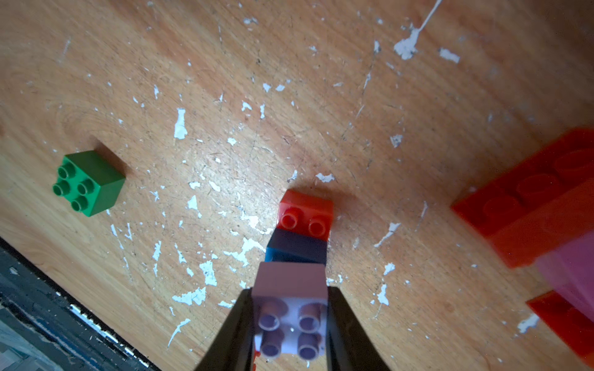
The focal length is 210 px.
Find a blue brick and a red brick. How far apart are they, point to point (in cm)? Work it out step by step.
Blue brick: pixel (295, 249), depth ≈ 11.2 cm
Red brick: pixel (305, 214), depth ≈ 12.1 cm
Difference across the image ≈ 1.7 cm
Depth difference = 12.1 − 11.2 = 0.9 cm
Distance = √(difference across the image² + depth difference²) = √(1.7² + 0.9²) = 1.9 cm
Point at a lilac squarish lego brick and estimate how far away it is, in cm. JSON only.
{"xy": [290, 321], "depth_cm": 8.9}
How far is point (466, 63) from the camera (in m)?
0.103
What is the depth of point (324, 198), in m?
0.136
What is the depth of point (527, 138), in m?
0.106
